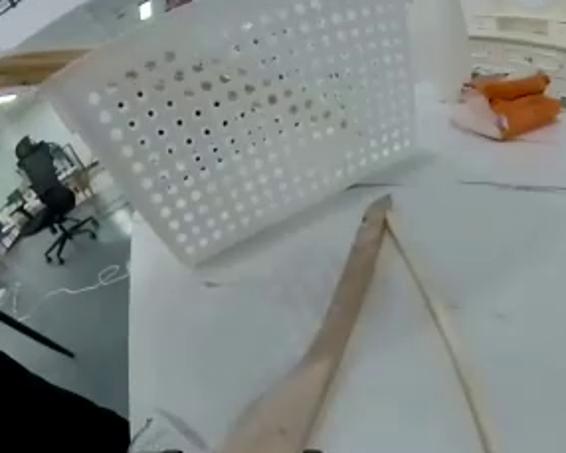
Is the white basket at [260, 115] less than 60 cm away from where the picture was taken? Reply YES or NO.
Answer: YES
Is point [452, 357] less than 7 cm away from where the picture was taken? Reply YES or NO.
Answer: NO
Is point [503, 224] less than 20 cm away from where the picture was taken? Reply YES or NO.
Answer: NO
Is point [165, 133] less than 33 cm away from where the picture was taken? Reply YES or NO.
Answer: YES
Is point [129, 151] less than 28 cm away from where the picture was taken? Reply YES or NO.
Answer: YES
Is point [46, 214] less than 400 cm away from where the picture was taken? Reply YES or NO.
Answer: YES
